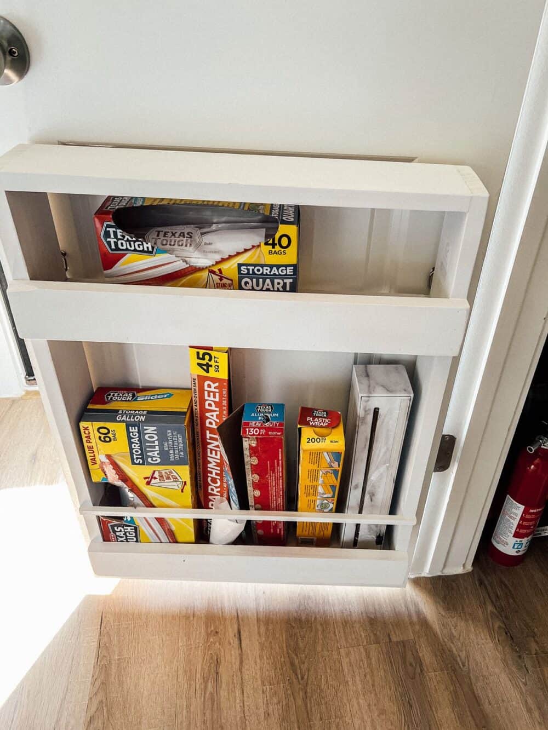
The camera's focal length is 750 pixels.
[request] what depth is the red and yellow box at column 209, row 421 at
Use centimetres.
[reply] 106.0 centimetres
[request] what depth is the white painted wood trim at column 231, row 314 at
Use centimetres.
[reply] 88.7 centimetres
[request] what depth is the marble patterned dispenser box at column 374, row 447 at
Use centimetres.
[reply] 104.4 centimetres
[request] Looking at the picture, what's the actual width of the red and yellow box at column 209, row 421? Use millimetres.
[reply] 45 millimetres
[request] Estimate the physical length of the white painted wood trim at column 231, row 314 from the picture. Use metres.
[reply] 0.535 metres
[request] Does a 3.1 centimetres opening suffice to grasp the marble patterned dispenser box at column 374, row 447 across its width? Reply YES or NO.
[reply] NO
